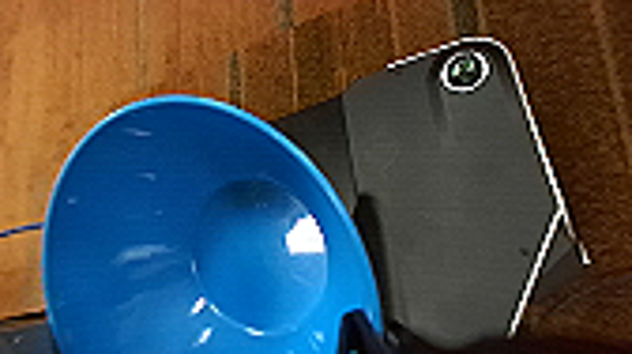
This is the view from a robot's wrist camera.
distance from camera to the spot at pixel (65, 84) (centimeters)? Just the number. 142
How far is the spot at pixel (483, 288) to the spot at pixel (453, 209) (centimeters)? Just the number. 9
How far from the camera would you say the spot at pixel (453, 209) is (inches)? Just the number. 16
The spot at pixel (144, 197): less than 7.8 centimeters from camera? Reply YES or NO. NO
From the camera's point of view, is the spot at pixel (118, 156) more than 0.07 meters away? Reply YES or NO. YES
